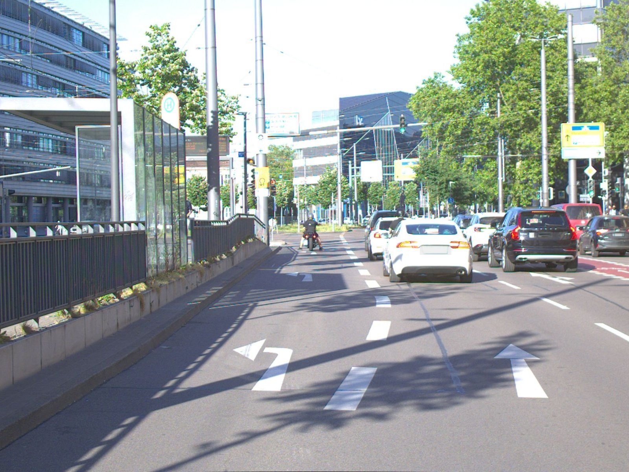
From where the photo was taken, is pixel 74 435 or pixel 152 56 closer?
pixel 74 435

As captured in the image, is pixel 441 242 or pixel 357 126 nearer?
pixel 441 242

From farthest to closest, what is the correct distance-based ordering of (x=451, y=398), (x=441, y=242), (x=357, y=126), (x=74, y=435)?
(x=357, y=126) → (x=441, y=242) → (x=451, y=398) → (x=74, y=435)

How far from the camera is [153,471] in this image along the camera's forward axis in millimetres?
8023

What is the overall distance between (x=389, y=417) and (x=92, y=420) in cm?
224

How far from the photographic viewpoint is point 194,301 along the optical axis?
21.5 m

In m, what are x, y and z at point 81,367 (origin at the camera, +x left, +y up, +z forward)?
(2.12, -1.19, 12.27)

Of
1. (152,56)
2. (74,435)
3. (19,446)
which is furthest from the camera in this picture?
(152,56)

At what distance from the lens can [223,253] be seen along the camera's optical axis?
30908mm

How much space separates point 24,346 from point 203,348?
4.61 m

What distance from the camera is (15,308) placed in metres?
11.2

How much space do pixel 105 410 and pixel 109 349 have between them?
3381mm

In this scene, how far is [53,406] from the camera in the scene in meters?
9.95

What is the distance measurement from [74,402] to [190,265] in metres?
13.1

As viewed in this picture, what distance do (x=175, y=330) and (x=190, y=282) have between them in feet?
20.8

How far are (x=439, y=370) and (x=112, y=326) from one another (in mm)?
3720

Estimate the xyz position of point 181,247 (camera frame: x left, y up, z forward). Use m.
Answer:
(2.33, -0.19, 23.60)

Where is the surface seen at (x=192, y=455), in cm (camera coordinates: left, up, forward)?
(78, -139, 860)

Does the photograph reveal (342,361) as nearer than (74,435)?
No

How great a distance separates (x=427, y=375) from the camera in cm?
1302

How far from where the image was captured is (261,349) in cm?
1526

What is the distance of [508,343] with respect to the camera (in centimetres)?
1626

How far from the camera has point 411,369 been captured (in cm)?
1345
